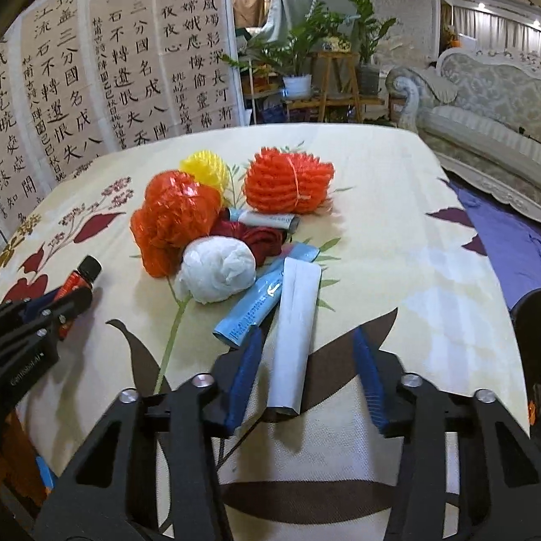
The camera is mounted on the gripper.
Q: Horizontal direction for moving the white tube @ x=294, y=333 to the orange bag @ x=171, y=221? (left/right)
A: left
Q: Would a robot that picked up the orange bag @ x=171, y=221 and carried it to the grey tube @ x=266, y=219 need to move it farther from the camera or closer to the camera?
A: farther
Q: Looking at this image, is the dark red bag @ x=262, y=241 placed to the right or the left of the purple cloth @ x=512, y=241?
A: left
